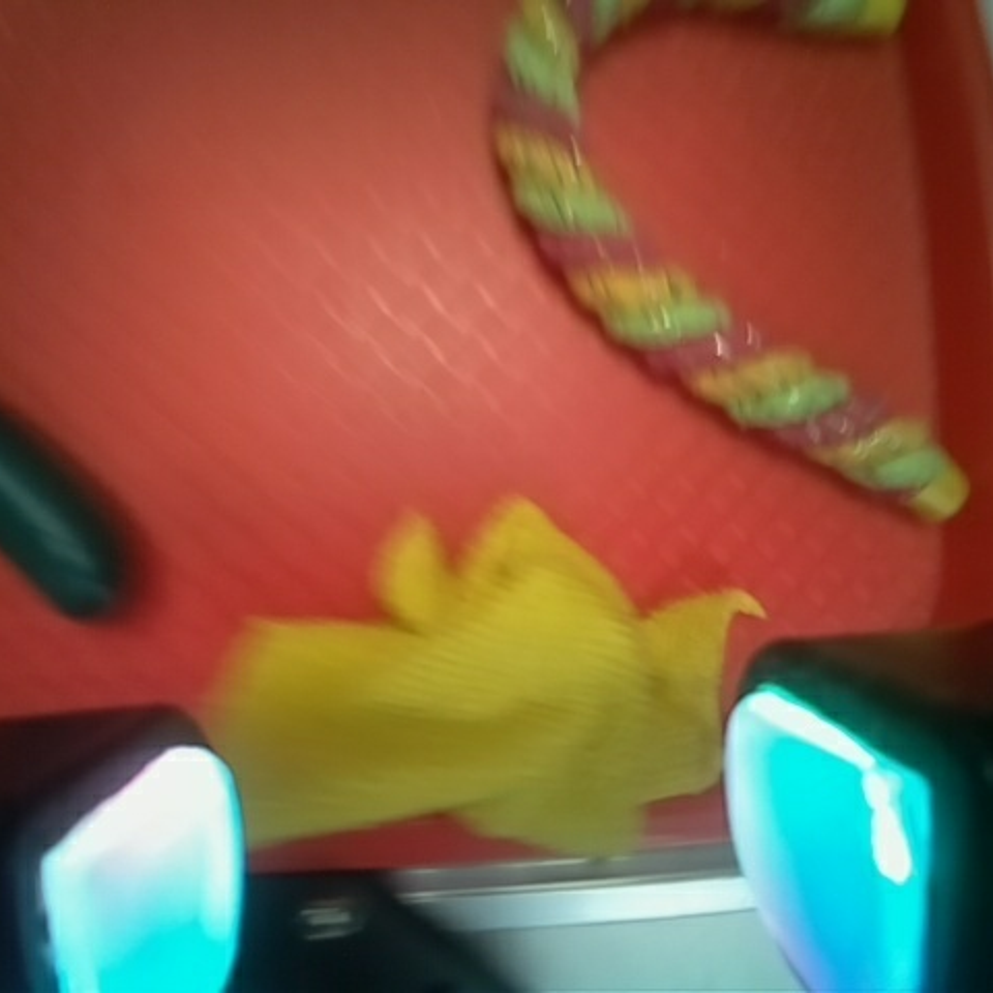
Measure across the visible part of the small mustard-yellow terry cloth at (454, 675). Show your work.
Actual size ≈ 12.5 cm
Opposite edges: (223, 671), (721, 681)
Size in the image = sqrt((721 - 223)^2 + (681 - 671)^2) = 498 px
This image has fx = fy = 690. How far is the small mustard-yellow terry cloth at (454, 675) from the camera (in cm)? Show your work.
Distance from the camera = focal length * actual size / size in the image = 690 * 12.5 / 498 = 17.3 cm
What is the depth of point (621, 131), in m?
0.176
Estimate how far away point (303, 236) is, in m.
0.170
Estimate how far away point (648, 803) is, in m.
0.171
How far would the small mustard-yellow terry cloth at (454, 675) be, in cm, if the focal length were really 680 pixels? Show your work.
Distance from the camera = focal length * actual size / size in the image = 680 * 12.5 / 498 = 17.1 cm
